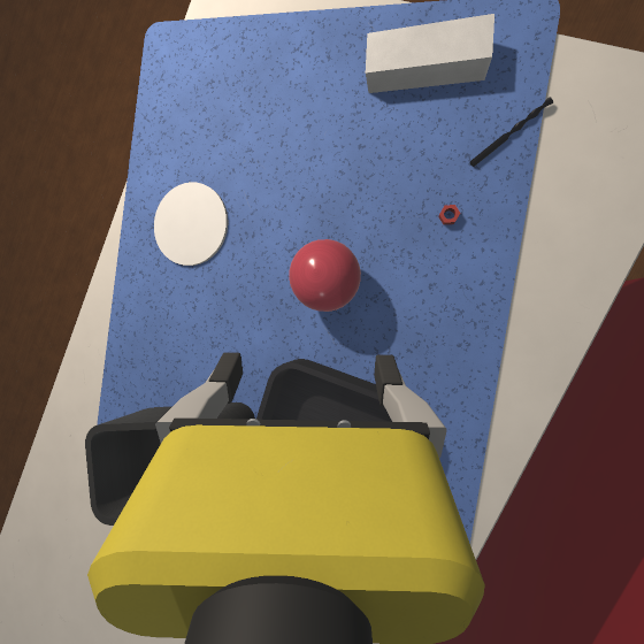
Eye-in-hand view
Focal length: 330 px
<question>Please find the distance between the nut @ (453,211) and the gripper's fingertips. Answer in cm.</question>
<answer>22.2 cm.</answer>
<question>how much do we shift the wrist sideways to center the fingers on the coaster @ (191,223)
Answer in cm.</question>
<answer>Left: 14.6 cm.</answer>
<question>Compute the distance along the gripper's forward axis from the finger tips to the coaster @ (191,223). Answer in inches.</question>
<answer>9.2 in.</answer>
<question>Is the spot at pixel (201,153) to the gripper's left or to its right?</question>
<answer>Left.</answer>
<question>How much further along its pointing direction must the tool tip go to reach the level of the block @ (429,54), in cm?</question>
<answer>21.7 cm.</answer>
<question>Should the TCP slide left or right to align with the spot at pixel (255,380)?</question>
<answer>Left.</answer>
